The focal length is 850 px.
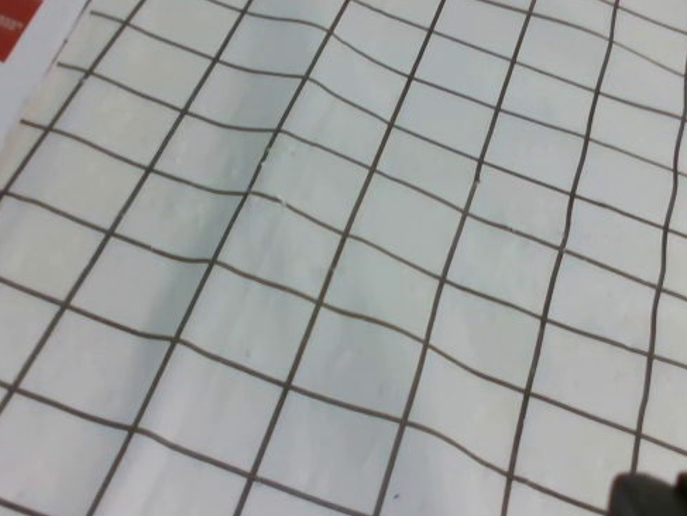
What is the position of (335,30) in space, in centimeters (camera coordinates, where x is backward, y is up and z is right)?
(-46.6, 12.1, -0.5)

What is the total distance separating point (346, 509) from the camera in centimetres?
31.7

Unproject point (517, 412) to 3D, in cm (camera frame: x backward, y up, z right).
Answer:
(-35.4, -6.4, 7.2)

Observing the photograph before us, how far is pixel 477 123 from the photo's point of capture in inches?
17.64

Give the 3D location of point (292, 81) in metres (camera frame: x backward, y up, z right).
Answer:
(-0.437, 0.089, -0.026)

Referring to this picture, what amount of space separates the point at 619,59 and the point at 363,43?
0.493 ft

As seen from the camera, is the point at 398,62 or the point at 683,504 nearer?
the point at 683,504

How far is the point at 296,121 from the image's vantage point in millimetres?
421

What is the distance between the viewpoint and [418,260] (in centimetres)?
38.9

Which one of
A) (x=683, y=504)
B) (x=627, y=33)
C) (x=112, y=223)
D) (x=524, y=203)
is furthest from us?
(x=627, y=33)

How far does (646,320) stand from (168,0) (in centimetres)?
28.8

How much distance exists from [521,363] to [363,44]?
0.197m

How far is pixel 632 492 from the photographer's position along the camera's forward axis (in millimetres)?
107

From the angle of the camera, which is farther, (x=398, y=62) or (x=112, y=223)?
(x=398, y=62)

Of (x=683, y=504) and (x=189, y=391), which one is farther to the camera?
(x=189, y=391)

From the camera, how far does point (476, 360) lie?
365mm

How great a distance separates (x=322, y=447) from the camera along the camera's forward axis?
1.078 feet

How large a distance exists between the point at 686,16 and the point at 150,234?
360mm

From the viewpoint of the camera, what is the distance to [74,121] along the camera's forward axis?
39.7cm

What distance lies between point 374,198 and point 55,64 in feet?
0.542

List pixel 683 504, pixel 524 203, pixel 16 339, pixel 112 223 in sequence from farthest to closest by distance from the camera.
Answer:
pixel 524 203
pixel 112 223
pixel 16 339
pixel 683 504

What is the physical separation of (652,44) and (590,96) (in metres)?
0.068

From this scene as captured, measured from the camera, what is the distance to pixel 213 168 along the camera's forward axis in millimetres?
397
